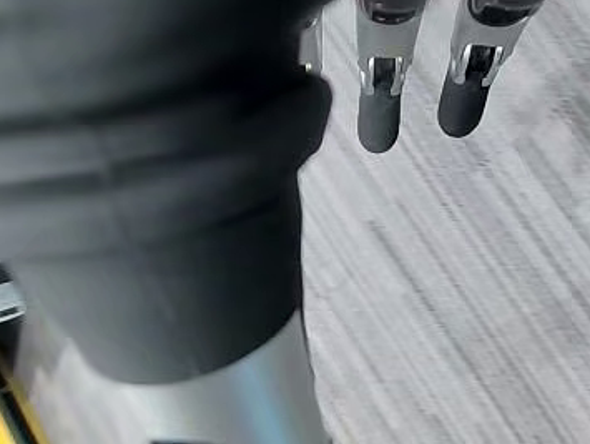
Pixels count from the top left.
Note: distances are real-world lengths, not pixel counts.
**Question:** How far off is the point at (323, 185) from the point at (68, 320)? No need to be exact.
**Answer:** approx. 819 mm

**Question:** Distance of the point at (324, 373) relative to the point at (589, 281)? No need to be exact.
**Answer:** approx. 619 mm

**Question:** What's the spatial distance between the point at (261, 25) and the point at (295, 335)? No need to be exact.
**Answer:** approx. 63 mm

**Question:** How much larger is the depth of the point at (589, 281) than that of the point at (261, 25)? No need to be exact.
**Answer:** approx. 518 mm

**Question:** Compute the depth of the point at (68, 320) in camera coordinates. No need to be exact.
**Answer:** approx. 89 mm

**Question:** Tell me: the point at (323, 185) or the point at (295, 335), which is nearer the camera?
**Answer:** the point at (295, 335)

